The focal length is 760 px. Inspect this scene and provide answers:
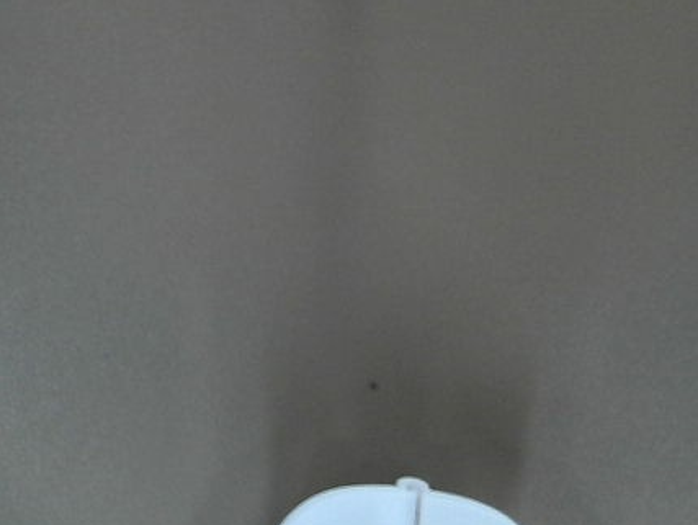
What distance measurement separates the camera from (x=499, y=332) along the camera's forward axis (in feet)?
0.505

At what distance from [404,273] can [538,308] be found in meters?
0.028

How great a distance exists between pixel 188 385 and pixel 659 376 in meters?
0.096

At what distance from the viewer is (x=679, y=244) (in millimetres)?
150

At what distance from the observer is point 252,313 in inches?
6.06

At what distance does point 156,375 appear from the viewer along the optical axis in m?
0.156

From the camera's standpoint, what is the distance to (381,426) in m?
0.158

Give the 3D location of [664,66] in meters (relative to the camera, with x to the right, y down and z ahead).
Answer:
(0.058, -0.036, 0.145)

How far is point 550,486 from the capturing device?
0.524 ft

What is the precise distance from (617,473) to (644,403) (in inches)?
0.64

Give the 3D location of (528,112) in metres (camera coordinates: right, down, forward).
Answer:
(0.034, -0.028, 0.147)

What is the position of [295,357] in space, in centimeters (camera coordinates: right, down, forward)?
(-1.1, 2.0, 15.5)

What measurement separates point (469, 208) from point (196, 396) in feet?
0.223

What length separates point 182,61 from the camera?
146 millimetres

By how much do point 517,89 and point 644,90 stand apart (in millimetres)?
23

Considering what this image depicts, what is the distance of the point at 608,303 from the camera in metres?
0.153

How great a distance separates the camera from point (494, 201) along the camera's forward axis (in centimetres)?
15.0

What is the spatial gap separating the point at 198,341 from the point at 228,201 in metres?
0.029
